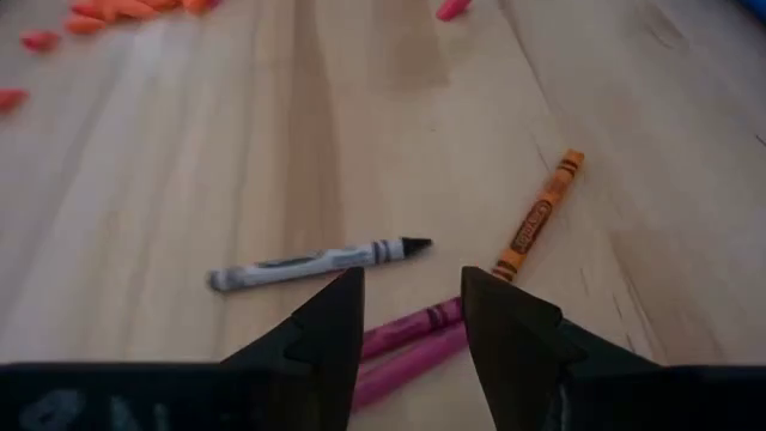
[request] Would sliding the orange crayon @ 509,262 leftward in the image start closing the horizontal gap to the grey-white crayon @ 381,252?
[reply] Yes.
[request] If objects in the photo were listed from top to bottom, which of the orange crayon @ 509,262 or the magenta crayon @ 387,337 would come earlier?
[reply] The orange crayon.
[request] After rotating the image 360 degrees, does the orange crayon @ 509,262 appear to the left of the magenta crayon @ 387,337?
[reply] No.
